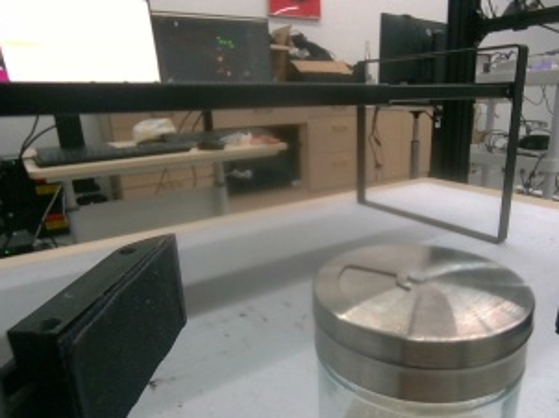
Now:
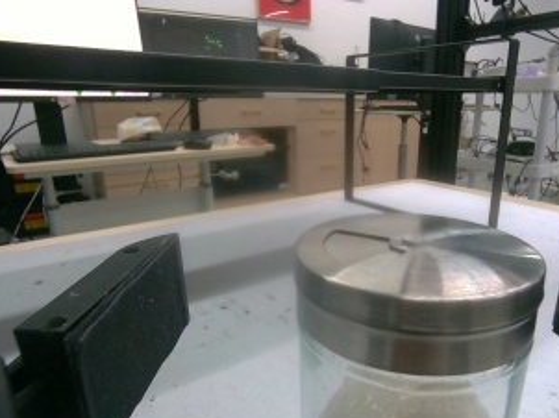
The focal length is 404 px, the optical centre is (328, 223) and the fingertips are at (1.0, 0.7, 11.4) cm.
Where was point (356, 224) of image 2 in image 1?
[366, 259]
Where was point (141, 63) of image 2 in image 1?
[155, 92]
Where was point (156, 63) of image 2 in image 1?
[169, 92]
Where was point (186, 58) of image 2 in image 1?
[198, 85]
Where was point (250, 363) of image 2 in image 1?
[270, 370]
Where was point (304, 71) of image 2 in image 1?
[315, 90]
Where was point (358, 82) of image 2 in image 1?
[367, 96]
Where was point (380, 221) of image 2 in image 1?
[388, 255]
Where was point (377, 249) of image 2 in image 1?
[385, 285]
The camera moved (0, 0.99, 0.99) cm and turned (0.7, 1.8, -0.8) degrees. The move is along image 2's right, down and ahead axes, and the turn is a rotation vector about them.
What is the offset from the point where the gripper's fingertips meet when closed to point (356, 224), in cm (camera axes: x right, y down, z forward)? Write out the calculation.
Same point in image 1: (366, 259)
Lens distortion: small
Corrected for the turn = (366, 259) rotated by (-0.7, -1.8, 0.8) degrees = (353, 264)
Parallax in y = 264 - 224 = 40 px
Pixels from centre = 264 - 223 = 41 px
Depth = (focal length · move down - pixels from centre · move ahead) / parallax = (404 · 0.99 - 41 · 0.99) / 40 = (399.96 - 40.59) / 40 = 359.37 / 40 = 9.0 cm
Right of the camera = (x - centre x) · depth / focal length = (356 - 328) · 9.0 / 404 = 0.6 cm
Down from the camera = (y - centre y) · depth / focal length = (224 - 223) · 9.0 / 404 = 0.0 cm
Offset = (right, down, depth) - fingertips = (0.6, 0.0, 9.0) - (1.0, 0.7, 11.4) = (-0.4, -0.7, -2.4) cm
Would the fingertips close on that exact spot? maybe
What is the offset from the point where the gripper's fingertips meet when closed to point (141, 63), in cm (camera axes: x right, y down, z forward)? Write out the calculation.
Same point in image 1: (155, 92)
Lens distortion: small
Corrected for the turn = (155, 92) rotated by (-0.7, -1.8, 0.8) degrees = (142, 93)
Parallax in y = 93 - 63 = 30 px
Pixels from centre = 93 - 223 = -130 px
Depth = (focal length · move down - pixels from centre · move ahead) / parallax = (404 · 0.99 - (-130) · 0.99) / 30 = (399.96 - (-128.7)) / 30 = 528.66 / 30 = 17.6 cm
Right of the camera = (x - centre x) · depth / focal length = (141 - 328) · 17.6 / 404 = -8.1 cm
Down from the camera = (y - centre y) · depth / focal length = (63 - 223) · 17.6 / 404 = -7.0 cm
Offset = (right, down, depth) - fingertips = (-8.1, -7.0, 17.6) - (1.0, 0.7, 11.4) = (-9.1, -7.7, 6.2) cm
Would the fingertips close on that exact spot? no
